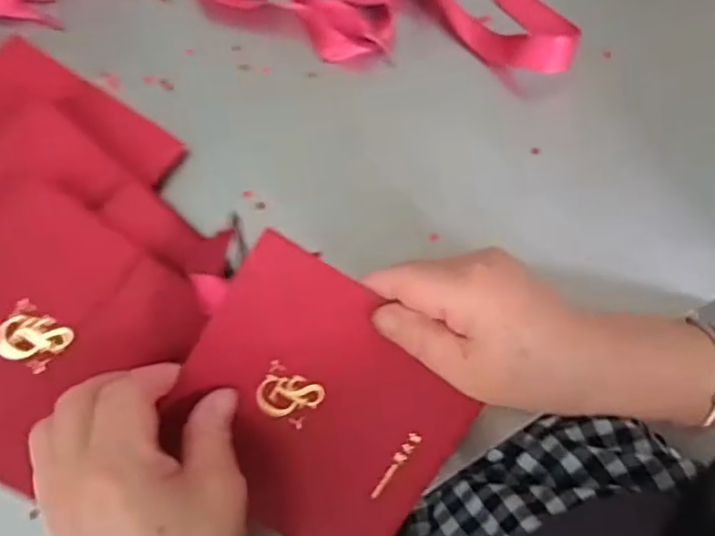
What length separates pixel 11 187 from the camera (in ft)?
1.156

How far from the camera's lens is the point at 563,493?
0.416 meters

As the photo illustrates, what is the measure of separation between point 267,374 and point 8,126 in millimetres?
208

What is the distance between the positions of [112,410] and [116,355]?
0.267 feet

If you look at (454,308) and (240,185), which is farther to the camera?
(240,185)

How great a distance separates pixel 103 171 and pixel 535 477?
1.212 ft

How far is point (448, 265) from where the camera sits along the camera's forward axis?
271mm

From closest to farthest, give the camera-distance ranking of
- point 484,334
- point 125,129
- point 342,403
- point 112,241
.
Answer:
1. point 484,334
2. point 342,403
3. point 112,241
4. point 125,129

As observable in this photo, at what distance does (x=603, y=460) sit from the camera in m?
0.433

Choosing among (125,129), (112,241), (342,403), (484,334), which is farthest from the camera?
(125,129)

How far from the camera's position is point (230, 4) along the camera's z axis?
0.424 m

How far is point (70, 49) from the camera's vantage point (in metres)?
0.428

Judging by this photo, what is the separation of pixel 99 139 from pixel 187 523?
0.748 ft

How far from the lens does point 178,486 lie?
26.2 centimetres

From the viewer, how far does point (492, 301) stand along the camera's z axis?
26.1cm

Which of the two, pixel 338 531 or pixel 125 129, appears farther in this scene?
pixel 125 129

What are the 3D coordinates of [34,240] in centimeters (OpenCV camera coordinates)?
(-16.8, -1.3, 34.3)

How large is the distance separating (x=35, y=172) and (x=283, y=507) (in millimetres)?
226

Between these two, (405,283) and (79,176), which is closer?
(405,283)

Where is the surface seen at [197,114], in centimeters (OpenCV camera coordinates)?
(-9.8, -9.5, 40.2)

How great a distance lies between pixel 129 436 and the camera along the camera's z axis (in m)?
0.260

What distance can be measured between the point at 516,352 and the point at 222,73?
27.1 cm

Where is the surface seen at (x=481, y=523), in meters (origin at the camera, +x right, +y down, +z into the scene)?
(0.093, 0.192, 0.433)
